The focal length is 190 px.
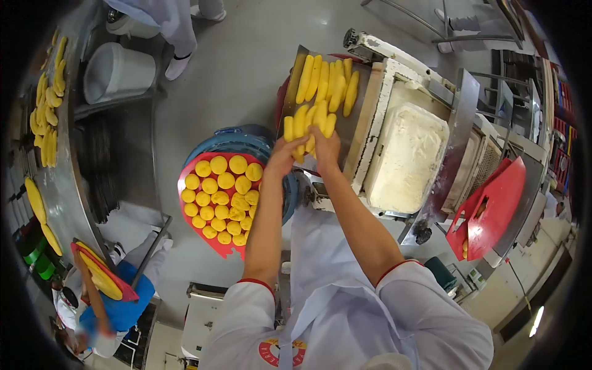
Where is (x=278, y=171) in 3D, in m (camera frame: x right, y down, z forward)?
(-0.040, -0.023, 0.463)

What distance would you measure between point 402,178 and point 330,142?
230mm

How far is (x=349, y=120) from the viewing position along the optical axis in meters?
0.625

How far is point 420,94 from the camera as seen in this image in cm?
39.6

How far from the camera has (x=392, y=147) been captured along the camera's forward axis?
43.1 centimetres

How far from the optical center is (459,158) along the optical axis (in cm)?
38.7

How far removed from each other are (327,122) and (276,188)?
0.211 metres

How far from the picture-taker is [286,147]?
0.458m

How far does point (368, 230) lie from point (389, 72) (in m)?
0.351

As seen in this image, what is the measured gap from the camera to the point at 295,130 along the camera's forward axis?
478 millimetres

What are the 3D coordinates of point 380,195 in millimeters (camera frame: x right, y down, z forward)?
(229, 38, 470)

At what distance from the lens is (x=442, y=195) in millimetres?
442

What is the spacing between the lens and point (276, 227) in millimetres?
437

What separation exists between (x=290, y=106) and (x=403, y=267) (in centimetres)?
50.2

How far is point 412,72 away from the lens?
341 mm

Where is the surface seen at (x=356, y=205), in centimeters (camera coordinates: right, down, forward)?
(11.9, 4.8, 34.9)
